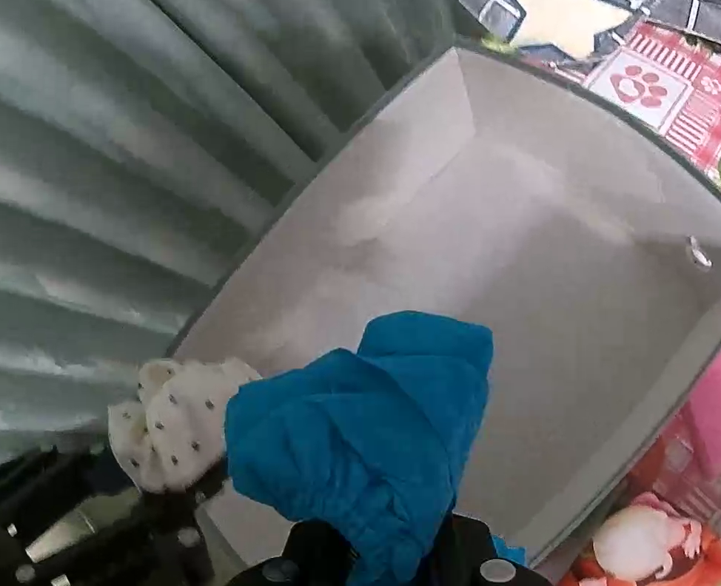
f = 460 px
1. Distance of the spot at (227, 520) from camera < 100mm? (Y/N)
N
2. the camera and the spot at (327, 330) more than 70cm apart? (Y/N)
N
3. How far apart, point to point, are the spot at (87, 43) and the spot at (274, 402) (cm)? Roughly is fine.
59cm
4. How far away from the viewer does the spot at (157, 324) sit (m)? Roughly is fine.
0.79m
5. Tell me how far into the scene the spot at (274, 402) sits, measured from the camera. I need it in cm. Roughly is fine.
10cm
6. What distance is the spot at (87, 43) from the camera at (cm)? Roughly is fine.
44cm
